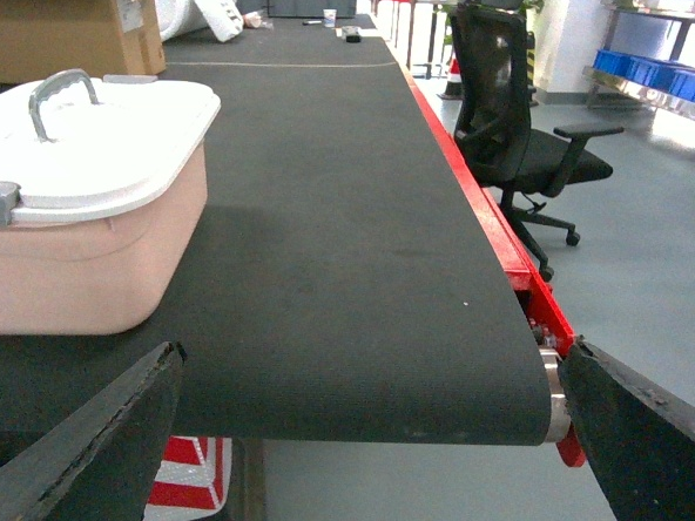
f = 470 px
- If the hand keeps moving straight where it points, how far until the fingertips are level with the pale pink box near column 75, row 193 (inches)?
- about 8.5in
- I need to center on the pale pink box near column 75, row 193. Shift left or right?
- left
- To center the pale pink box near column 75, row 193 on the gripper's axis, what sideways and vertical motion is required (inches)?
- left by 7.2in; down by 2.2in
